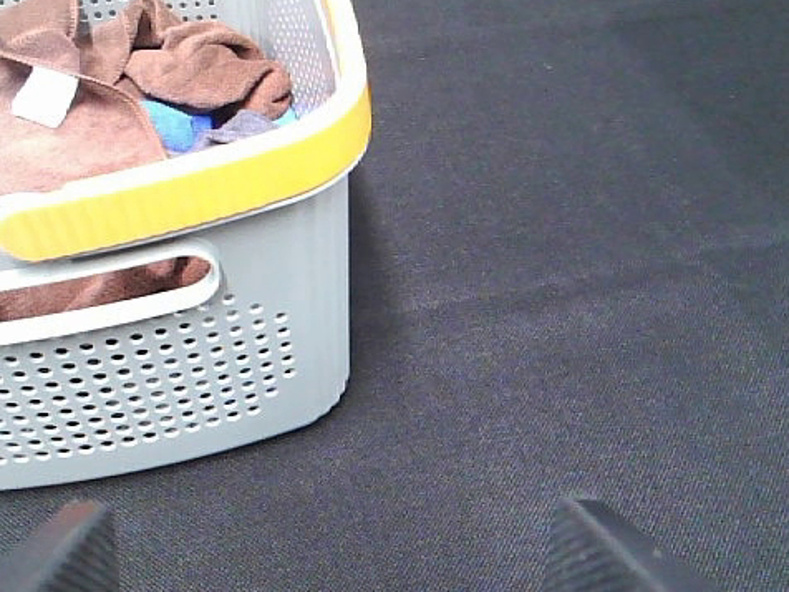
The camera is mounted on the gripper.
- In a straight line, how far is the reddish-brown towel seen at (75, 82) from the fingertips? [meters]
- 0.416m.
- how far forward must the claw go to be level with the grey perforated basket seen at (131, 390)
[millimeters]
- 239mm.
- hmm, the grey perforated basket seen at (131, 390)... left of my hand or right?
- Left.
